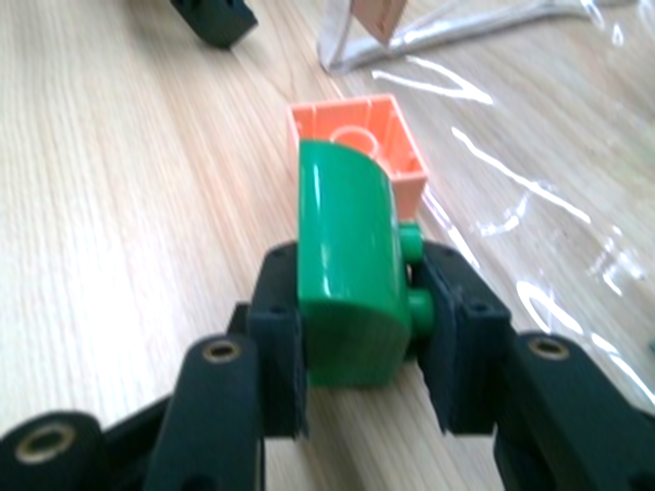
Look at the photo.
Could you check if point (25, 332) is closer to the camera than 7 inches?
yes

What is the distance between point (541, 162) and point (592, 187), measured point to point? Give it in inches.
approximately 0.7 inches

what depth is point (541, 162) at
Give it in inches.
approximately 5.8 inches

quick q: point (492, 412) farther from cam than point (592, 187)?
no

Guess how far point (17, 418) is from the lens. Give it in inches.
approximately 3.9 inches

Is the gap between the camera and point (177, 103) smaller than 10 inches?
yes

